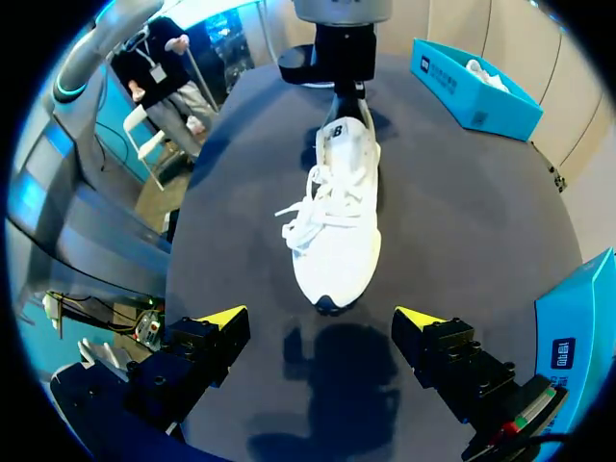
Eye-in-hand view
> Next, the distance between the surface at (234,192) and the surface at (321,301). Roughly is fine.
~247 mm
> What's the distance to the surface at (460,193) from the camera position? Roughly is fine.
~282 mm
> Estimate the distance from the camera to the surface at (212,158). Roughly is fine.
~385 mm
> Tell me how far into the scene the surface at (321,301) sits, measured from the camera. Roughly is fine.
~212 mm
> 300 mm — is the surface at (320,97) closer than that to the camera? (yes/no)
no
